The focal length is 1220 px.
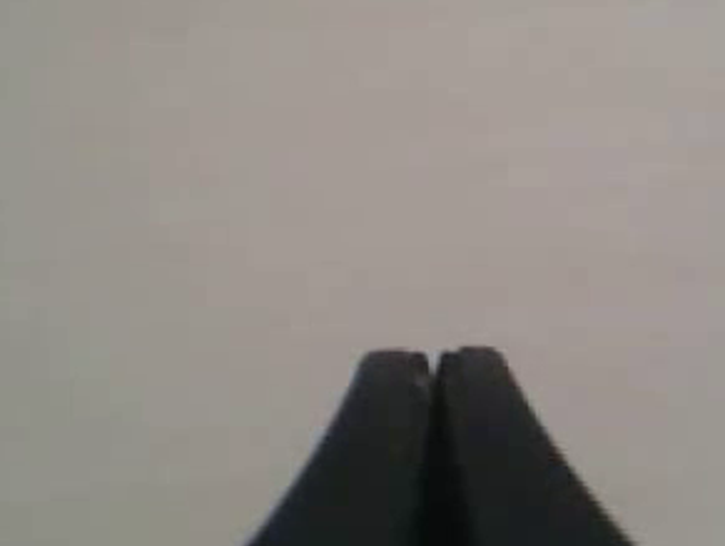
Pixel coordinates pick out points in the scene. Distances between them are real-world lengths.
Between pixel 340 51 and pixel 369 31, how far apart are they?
0.071 feet

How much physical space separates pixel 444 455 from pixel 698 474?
0.878 feet

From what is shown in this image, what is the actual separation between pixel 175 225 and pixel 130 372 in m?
0.070

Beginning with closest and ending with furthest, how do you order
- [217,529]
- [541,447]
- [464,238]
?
[541,447]
[217,529]
[464,238]

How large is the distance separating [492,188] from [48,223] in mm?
158

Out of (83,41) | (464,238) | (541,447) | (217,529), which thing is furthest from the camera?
(83,41)

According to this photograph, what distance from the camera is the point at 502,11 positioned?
553 millimetres

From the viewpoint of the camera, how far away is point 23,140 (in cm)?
47.8

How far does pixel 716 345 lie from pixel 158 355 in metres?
0.173

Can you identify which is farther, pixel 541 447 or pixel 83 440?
pixel 83 440

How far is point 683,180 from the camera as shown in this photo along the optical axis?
17.78 inches

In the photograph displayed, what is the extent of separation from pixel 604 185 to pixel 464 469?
1.203 ft

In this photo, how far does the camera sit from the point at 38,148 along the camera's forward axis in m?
0.475

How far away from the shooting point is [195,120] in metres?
0.487

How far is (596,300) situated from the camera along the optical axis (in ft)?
1.322

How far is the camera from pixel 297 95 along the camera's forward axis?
500 millimetres

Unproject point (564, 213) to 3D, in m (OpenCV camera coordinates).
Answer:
(0.072, -0.021, 0.439)

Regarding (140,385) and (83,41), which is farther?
(83,41)

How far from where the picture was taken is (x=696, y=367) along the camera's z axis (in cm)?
37.9

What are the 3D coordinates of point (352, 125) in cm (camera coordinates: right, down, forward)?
(-0.4, -5.8, 48.4)

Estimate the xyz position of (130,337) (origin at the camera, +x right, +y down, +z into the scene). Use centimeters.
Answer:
(-7.2, 1.9, 39.4)

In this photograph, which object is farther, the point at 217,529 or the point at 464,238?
the point at 464,238

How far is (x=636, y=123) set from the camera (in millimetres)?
481
